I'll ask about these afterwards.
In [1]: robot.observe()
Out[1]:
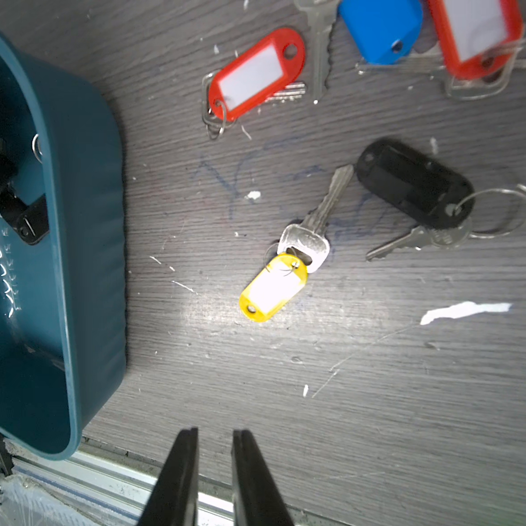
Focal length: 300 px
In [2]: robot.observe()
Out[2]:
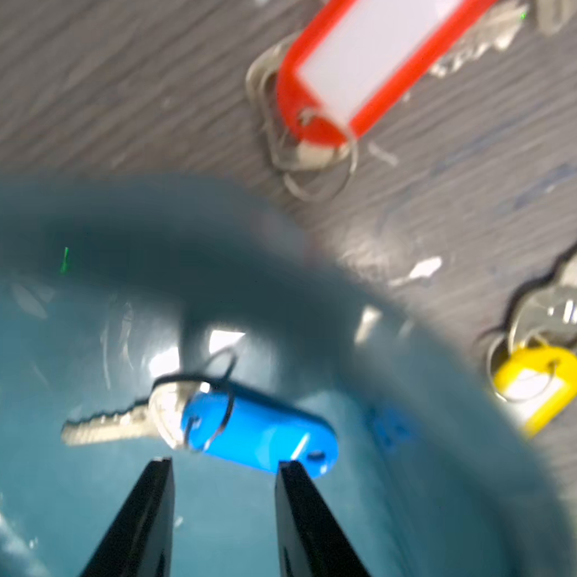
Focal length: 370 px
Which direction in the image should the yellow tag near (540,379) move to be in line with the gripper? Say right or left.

left

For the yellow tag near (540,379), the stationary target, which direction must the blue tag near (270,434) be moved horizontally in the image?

right

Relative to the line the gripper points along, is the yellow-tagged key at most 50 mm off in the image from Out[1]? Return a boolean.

true

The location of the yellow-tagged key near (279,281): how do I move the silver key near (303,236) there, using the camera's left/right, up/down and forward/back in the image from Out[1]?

left 11 mm, down 22 mm, forward 9 mm

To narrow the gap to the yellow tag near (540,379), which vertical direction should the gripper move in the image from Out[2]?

up

